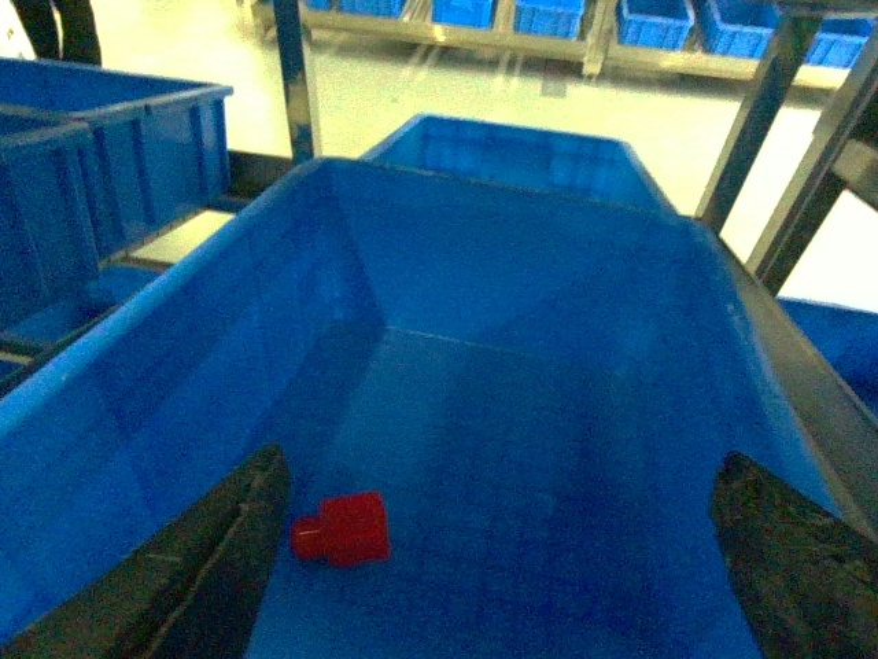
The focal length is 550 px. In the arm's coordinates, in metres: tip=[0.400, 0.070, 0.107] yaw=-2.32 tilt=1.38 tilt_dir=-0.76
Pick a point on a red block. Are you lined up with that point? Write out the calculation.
Red block: pixel (345, 527)
Where the gripper would land if lowered vertically: below the image
Gap right in the image ≈ -0.061 m
Gap up in the image ≈ 0.120 m
Image right, in the arm's axes = (cos(yaw), sin(yaw)) = (cos(-2.32), sin(-2.32)) = (-0.681, -0.732)
Image up, in the arm's axes = (-sin(yaw), cos(yaw)) = (0.732, -0.681)
Move = gap right × image right + gap up × image up = -0.061 × (-0.681, -0.732) + 0.120 × (0.732, -0.681) = (0.129, -0.037) m
Target = tip + move = (0.400, 0.070) + (0.129, -0.037) = (0.529, 0.033) m
Distance to move = √(0.129² + (-0.037)²) = 0.134 m
Lined up (within 0.02 m)? 0.134 ≥ 0.02, so no
